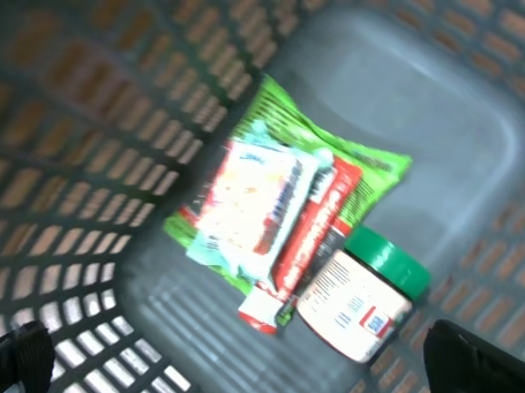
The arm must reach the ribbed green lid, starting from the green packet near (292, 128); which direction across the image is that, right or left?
right
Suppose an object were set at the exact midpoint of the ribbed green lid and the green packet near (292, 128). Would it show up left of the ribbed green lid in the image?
yes
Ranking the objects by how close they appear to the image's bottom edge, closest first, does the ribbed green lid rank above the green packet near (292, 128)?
yes
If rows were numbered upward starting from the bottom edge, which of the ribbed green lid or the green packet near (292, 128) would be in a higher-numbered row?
the green packet
